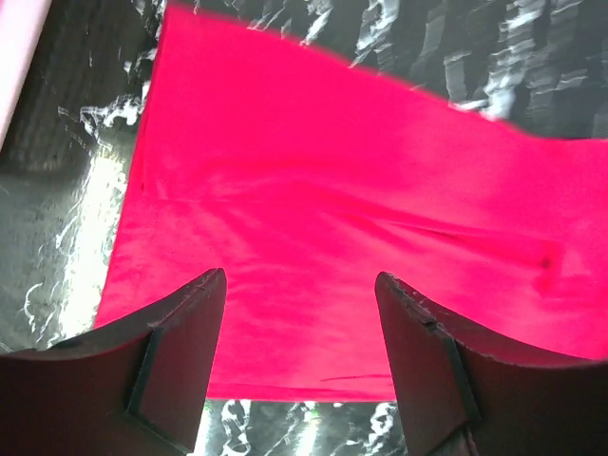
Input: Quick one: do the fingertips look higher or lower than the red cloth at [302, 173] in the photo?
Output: lower
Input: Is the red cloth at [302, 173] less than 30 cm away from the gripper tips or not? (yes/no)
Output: yes
